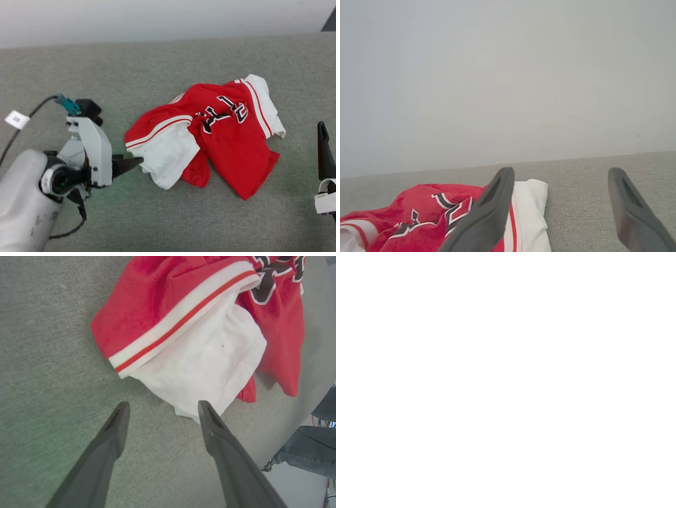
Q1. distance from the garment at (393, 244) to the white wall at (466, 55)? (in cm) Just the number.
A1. 41.2

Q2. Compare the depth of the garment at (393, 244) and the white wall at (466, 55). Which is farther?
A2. white wall

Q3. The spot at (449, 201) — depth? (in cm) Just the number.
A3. 24.9

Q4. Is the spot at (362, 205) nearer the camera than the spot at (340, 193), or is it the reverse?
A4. spot at (362, 205)

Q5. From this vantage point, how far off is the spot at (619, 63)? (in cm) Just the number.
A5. 48.1

